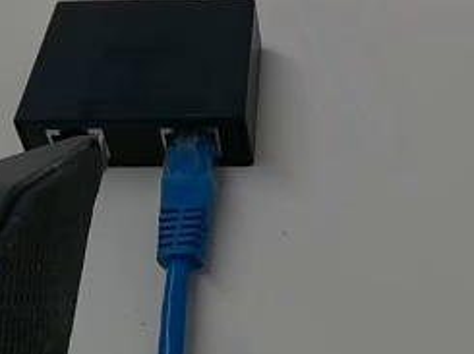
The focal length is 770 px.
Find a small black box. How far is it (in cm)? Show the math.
Location: (136, 70)
Edge pixels: (28, 82), (256, 82)
Size in pixels = 256 - 28 = 228 px
Physical size ≈ 5.4 cm
Distance from the camera = focal length × physical size / size in pixels = 770 × 5.4 / 228 = 18.2 cm
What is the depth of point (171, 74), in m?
0.182
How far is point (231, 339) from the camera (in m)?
0.151
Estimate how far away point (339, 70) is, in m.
0.206
